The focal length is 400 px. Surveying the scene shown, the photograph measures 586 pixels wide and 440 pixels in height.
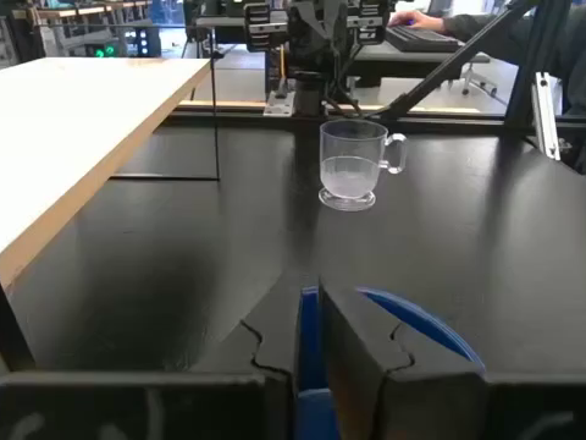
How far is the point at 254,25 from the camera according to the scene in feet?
1.659

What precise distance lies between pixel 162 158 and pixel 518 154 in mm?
539

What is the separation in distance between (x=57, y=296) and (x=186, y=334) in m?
0.119

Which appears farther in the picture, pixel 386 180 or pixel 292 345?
pixel 386 180

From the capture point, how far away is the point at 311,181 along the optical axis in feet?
1.686

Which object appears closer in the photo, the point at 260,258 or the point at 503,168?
the point at 260,258

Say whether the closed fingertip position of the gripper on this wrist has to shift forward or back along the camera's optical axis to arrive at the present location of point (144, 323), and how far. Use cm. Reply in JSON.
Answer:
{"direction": "forward", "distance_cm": 17.7}

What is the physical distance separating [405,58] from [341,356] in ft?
3.802

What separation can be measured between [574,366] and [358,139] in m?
0.264

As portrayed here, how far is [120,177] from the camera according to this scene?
1.667ft

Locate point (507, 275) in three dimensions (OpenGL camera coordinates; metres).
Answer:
(0.188, -0.049, -0.355)

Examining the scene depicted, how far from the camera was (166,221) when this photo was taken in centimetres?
41.7

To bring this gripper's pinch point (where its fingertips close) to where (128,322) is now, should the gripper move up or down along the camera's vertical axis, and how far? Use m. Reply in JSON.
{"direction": "down", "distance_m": 0.056}

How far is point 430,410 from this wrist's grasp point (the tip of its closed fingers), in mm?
64

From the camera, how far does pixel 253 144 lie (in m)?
0.629

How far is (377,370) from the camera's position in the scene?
6.1 cm

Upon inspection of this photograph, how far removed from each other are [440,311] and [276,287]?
25.4 cm

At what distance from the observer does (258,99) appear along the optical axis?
0.888 m

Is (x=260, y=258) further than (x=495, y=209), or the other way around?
(x=495, y=209)

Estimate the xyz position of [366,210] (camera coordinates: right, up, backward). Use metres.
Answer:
(0.083, 0.010, -0.453)

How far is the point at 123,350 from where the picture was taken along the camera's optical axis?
0.867 feet

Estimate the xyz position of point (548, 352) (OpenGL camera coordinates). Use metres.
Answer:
(0.177, -0.092, -0.280)

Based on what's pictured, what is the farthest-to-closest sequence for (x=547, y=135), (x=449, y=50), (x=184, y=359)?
1. (x=449, y=50)
2. (x=547, y=135)
3. (x=184, y=359)

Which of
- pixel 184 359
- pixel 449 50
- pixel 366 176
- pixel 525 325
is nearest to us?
pixel 184 359

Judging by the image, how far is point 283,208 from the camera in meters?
0.450

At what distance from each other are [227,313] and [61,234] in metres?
0.214

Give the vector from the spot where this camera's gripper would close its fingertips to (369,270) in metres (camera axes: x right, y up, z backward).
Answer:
(0.063, -0.025, -0.246)
